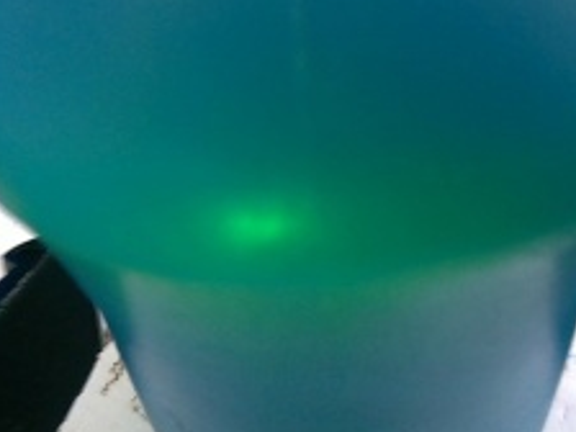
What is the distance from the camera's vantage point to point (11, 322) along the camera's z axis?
73mm

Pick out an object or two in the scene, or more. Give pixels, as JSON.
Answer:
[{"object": "bottle", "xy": [345, 165]}]

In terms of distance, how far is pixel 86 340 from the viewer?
9.6cm

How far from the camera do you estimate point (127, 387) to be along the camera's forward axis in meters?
0.186

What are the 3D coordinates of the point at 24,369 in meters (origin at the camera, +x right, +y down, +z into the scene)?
(-0.036, 0.021, 0.076)

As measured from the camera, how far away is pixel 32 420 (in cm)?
7.7

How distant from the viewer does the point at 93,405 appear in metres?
0.183

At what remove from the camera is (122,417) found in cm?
17.9

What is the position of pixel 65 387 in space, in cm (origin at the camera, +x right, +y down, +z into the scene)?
(-3.5, 2.7, 8.7)

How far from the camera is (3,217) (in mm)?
250

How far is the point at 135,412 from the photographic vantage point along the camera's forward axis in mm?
179
